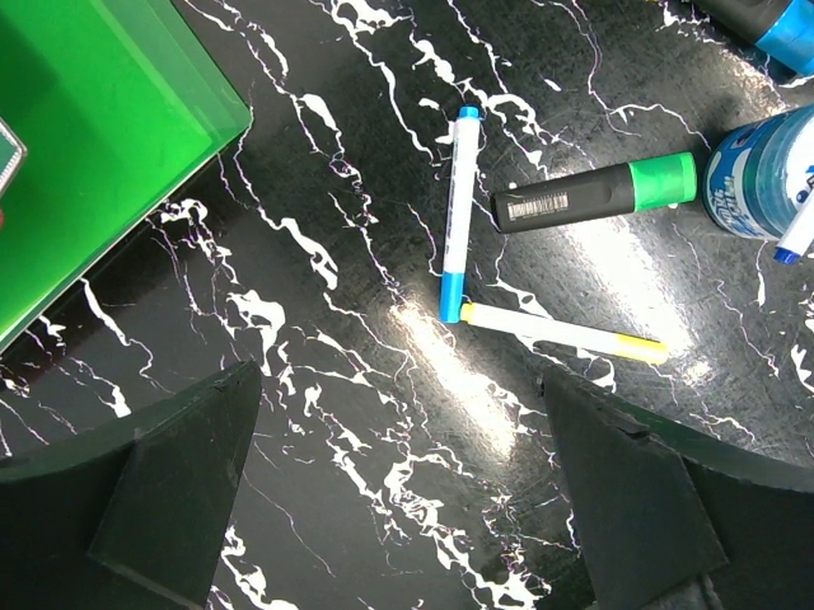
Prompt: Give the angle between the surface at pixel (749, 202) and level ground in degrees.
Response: 89°

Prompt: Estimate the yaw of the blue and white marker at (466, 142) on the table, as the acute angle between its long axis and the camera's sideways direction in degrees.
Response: 86°

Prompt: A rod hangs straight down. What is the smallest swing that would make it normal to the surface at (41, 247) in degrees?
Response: 2°

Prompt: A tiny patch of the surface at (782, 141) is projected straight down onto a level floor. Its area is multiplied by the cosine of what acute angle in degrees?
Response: 84°

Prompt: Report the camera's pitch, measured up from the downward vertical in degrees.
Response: 12°

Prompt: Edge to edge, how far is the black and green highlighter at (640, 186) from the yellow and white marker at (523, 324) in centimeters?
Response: 4.4 cm

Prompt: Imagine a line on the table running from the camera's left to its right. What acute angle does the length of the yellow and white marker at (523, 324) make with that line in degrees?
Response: 11°

